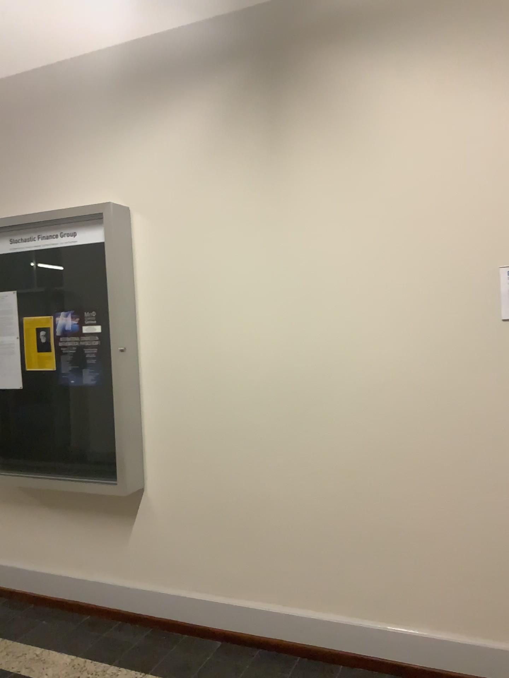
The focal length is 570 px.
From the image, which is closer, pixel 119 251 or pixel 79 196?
pixel 119 251

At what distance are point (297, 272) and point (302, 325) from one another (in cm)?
25

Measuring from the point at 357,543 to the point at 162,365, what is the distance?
1.28m

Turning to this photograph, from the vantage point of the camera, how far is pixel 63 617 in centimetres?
307

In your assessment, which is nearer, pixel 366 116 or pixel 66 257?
pixel 366 116

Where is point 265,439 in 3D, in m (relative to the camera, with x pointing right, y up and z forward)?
(0.06, -0.52, 2.71)

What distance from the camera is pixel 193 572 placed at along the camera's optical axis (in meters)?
2.89

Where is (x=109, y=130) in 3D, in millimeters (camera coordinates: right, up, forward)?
(-770, 1075, 3012)

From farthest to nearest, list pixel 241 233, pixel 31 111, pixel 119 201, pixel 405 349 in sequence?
pixel 31 111 > pixel 119 201 > pixel 241 233 > pixel 405 349

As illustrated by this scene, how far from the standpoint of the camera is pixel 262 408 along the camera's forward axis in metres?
2.70

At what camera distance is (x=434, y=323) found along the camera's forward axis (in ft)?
7.81

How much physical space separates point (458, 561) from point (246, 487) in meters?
1.00

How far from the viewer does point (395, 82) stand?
2.41 m

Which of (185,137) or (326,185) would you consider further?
(185,137)

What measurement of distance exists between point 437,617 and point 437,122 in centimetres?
209

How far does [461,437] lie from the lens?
235 centimetres

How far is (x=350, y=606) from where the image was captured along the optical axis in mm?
2570

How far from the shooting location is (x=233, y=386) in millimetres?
2768

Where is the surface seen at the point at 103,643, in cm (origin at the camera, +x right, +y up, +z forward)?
(-74, -155, 281)

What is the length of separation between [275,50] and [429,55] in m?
0.70

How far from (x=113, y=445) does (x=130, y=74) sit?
76.4 inches

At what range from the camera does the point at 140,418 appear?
299 centimetres

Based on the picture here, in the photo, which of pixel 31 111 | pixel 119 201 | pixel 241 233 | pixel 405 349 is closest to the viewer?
pixel 405 349
